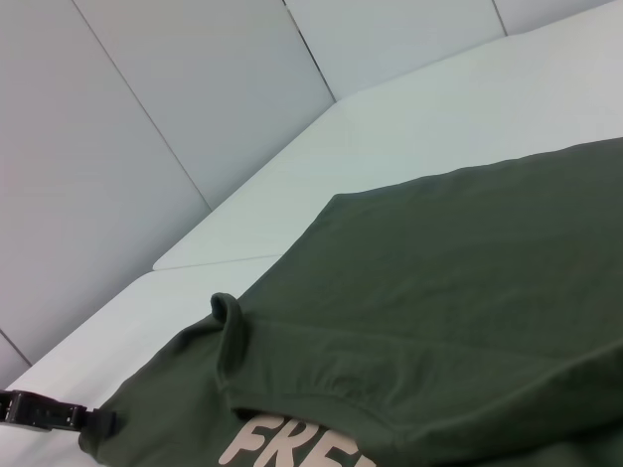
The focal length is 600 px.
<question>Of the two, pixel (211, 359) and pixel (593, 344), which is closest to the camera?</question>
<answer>Pixel (593, 344).</answer>
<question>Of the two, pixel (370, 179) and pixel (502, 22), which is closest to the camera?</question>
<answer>Pixel (370, 179).</answer>
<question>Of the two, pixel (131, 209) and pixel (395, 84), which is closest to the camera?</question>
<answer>Pixel (131, 209).</answer>
